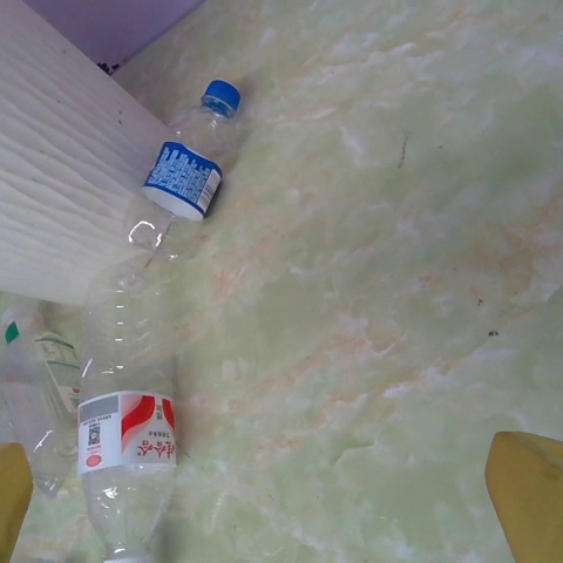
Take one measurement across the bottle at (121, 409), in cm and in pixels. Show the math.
Physical size ≈ 6.5 cm
Endpoints: (80, 409), (173, 409)
Apparent size = 173 − 80 = 93 px
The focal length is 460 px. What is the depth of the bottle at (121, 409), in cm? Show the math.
Depth = focal length × physical size ÷ apparent size = 460 × 6.5 ÷ 93 = 32.2 cm
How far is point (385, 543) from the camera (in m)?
0.24
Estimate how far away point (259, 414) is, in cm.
30.9
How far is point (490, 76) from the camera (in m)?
0.28
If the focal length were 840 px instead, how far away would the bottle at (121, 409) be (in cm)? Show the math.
Depth = focal length × physical size ÷ apparent size = 840 × 6.5 ÷ 93 = 58.7 cm
